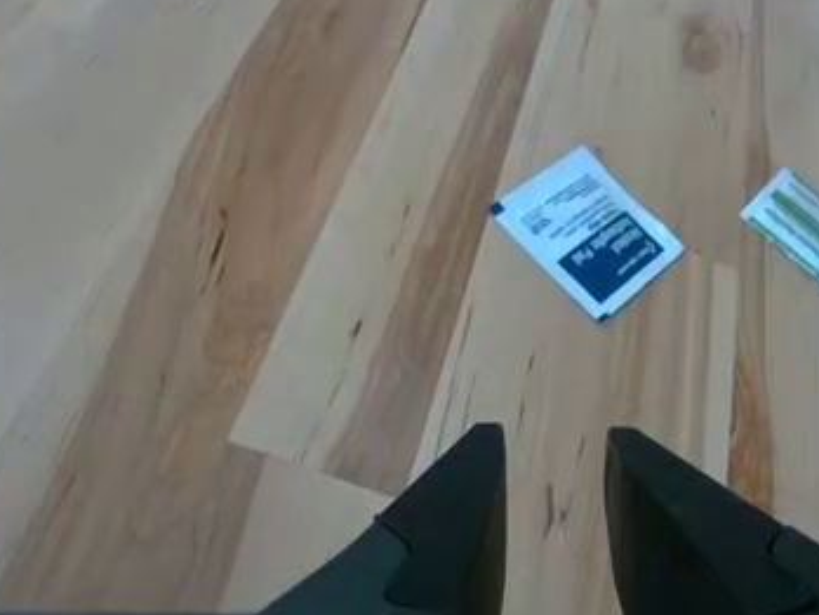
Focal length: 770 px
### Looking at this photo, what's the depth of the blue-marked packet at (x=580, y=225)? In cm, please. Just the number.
24.7

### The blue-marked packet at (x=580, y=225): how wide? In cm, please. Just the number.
5.0

